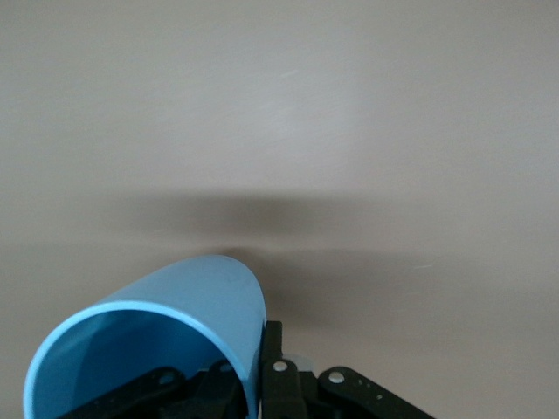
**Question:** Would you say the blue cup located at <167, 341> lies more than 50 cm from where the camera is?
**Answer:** no

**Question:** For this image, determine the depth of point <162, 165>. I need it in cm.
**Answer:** 24.1

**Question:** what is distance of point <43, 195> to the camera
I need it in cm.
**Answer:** 24.2

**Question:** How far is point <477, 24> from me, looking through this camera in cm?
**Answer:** 23.2

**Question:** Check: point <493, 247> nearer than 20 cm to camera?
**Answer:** no

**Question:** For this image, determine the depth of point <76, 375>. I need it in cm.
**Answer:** 13.5

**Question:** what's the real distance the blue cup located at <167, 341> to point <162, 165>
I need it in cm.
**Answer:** 12.0

